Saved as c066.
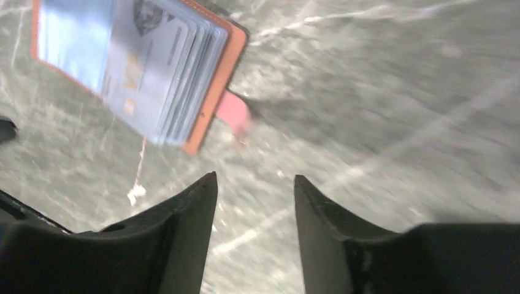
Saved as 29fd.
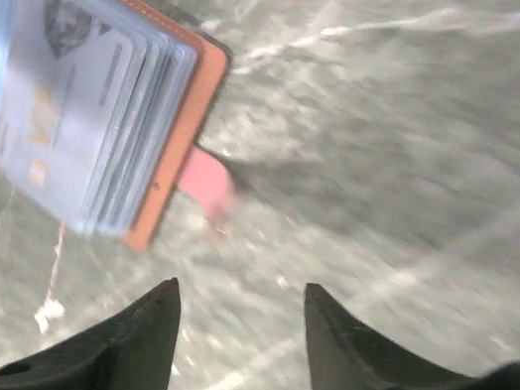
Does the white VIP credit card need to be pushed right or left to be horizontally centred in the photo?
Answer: Right.
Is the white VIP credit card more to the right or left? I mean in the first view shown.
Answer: Left.
